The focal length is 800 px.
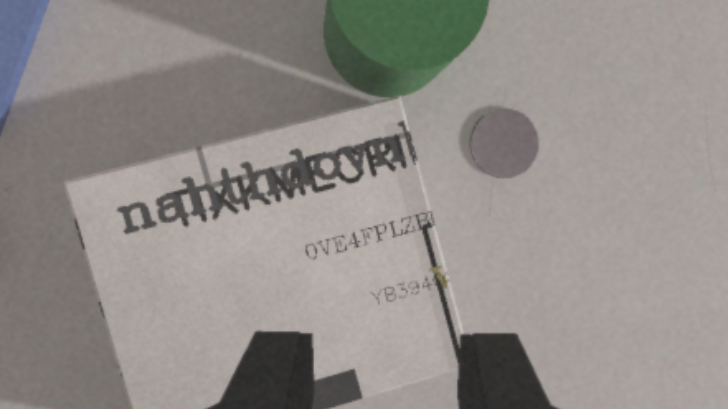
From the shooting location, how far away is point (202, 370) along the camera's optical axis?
190mm

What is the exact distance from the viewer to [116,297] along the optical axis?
0.618 feet

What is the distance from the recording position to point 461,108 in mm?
222

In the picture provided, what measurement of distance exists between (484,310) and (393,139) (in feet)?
0.199

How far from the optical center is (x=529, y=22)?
0.733 ft

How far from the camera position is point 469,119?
222 mm

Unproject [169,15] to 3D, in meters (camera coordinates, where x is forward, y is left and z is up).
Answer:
(0.216, 0.051, 0.050)

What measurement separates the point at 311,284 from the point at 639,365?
10.2 cm

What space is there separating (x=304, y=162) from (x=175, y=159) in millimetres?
30

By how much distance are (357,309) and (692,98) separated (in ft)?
0.384

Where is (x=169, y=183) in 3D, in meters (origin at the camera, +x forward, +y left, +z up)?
(0.189, 0.045, 0.005)

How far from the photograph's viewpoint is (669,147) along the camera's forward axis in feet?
0.745

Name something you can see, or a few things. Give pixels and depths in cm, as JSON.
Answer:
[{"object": "box", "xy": [271, 261], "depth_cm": 19.1}, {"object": "cylinder", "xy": [403, 7], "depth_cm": 17.4}, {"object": "coin", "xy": [504, 144], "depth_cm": 22.1}]

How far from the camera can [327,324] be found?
0.630ft

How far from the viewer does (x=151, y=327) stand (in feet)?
0.620
